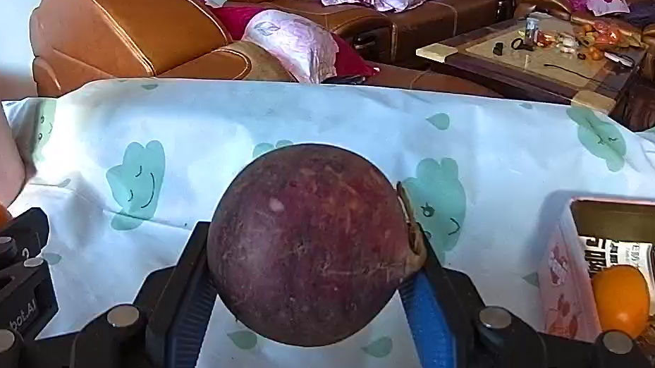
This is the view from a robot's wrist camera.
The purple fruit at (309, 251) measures 5cm across.
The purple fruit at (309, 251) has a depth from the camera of 9cm.
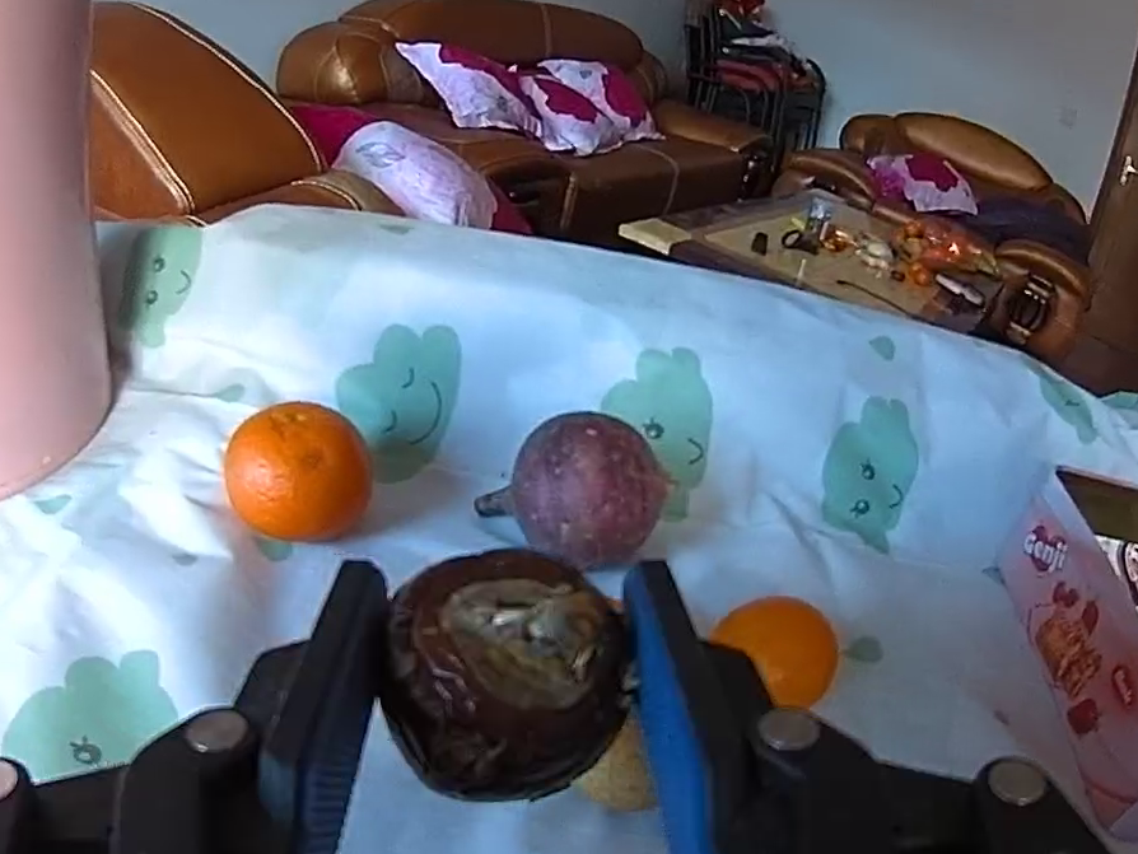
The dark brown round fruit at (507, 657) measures 3cm across.
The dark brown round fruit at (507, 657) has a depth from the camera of 10cm.
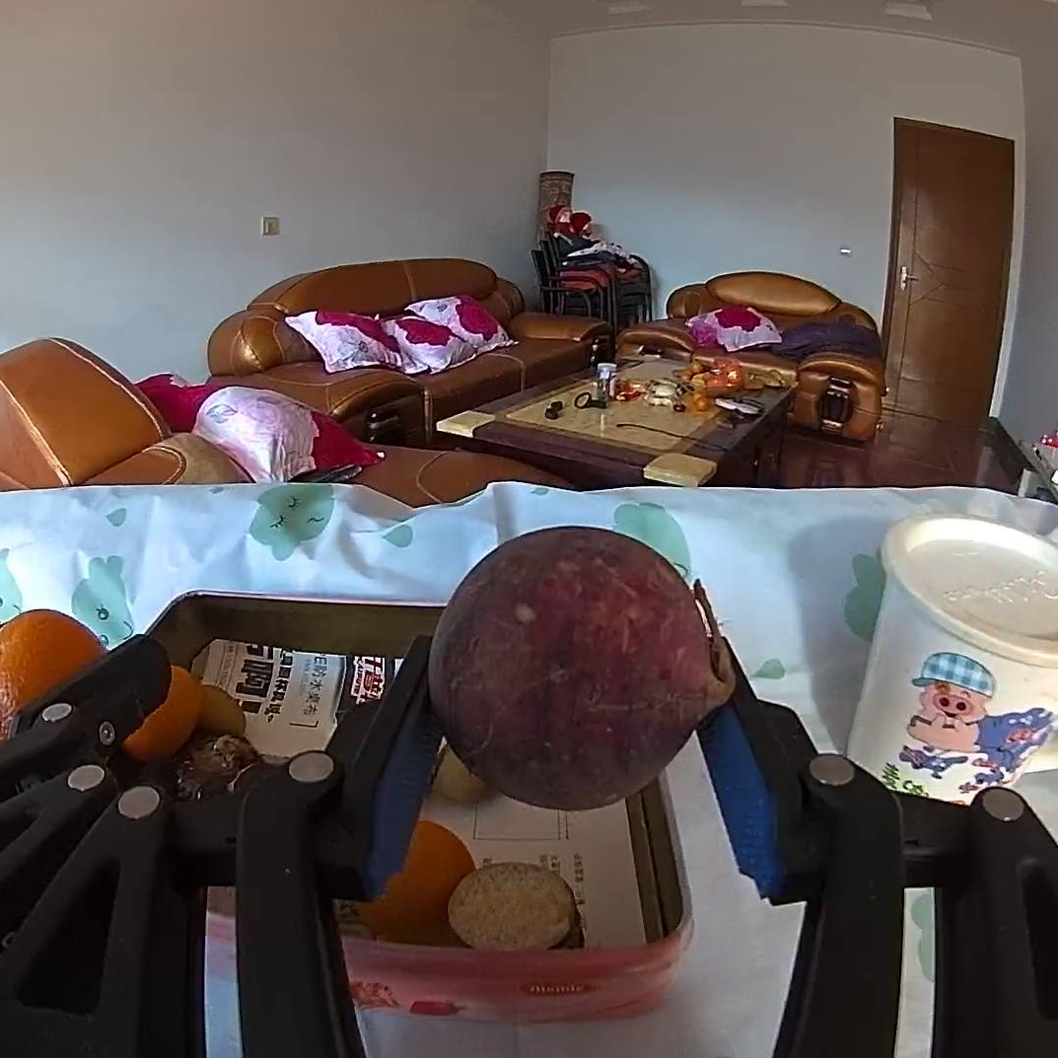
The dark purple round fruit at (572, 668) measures 5cm across.
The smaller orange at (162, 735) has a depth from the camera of 17cm.
